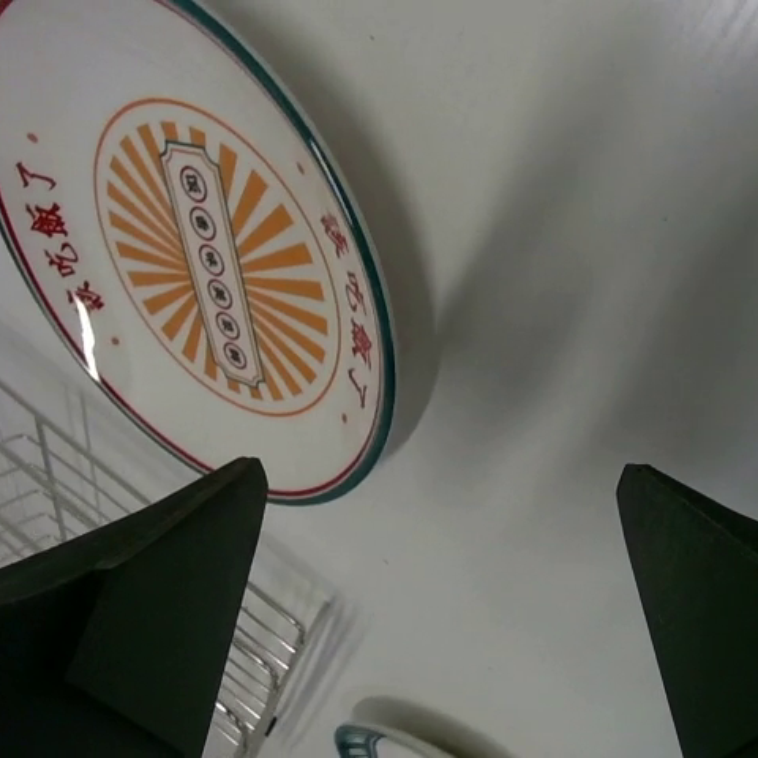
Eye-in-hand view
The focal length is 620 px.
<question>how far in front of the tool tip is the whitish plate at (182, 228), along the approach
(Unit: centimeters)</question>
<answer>11 cm</answer>
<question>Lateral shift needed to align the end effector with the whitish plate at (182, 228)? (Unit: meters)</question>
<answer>0.09 m to the left</answer>
